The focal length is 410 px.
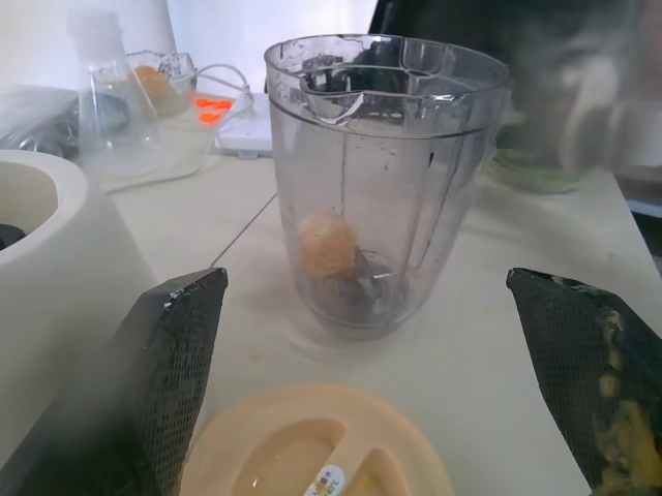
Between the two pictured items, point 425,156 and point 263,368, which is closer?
point 425,156

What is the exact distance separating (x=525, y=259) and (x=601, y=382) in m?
0.335

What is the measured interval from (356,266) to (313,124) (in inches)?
3.51

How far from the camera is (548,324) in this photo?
3.21 inches

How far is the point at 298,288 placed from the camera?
28.1 cm

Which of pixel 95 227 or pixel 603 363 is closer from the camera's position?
pixel 603 363

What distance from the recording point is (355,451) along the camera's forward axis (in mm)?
192

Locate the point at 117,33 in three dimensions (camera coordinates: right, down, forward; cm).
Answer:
(-22.5, -23.0, 43.7)

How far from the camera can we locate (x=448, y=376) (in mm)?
262

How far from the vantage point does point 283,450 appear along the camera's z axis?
0.656 feet

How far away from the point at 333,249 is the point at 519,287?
0.152 metres

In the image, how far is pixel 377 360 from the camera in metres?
0.274

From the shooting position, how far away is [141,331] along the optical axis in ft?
0.207

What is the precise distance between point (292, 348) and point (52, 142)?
0.410 metres

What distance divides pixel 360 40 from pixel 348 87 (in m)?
0.029

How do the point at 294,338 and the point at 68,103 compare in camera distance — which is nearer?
the point at 294,338

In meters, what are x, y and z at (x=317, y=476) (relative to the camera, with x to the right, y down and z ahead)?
(-0.005, 0.099, 0.177)

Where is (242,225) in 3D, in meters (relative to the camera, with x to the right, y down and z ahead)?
(-0.082, -0.022, 0.396)

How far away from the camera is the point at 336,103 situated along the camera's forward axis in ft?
0.589

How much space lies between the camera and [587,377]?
69 millimetres

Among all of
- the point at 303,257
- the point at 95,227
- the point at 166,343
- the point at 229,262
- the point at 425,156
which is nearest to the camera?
the point at 166,343

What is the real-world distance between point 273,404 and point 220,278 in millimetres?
137

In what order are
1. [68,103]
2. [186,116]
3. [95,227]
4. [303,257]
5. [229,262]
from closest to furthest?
[95,227], [303,257], [229,262], [68,103], [186,116]
